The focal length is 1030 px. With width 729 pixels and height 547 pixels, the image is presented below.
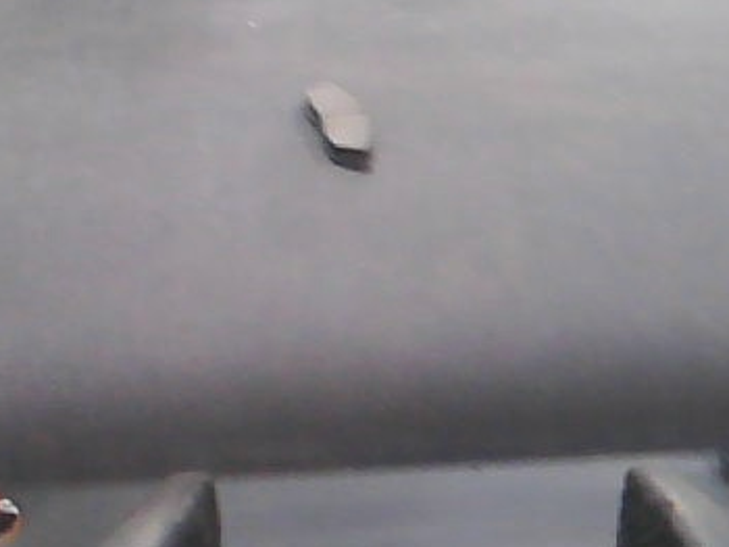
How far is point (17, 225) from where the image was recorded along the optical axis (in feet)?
2.078

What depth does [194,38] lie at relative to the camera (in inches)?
34.06

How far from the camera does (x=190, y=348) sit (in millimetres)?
554

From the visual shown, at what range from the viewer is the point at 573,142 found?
73.2 cm

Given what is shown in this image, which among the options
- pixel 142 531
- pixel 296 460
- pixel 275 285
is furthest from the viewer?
pixel 275 285

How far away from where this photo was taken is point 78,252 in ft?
2.010

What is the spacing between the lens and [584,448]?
0.545 meters

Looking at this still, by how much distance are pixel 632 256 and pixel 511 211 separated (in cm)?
8.4

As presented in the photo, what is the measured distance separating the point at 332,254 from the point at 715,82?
393mm

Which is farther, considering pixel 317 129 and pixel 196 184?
pixel 317 129

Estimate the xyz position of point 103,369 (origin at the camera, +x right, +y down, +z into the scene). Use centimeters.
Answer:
(-13.5, 5.0, 54.4)

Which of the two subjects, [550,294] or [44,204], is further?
[44,204]

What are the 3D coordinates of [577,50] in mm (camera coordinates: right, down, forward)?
(181, -189, 866)

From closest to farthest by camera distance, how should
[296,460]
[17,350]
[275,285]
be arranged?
[296,460], [17,350], [275,285]

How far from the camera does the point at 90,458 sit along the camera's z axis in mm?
538

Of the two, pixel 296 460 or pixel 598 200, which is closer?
pixel 296 460

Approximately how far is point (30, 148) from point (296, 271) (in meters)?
0.227

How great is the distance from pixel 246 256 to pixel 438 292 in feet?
0.382

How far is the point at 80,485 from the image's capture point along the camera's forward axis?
0.546 metres

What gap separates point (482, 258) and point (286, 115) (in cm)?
21.9

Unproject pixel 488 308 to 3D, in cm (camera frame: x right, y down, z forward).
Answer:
(7.0, 2.0, 58.0)

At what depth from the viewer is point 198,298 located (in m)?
0.581

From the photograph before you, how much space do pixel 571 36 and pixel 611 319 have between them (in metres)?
0.394
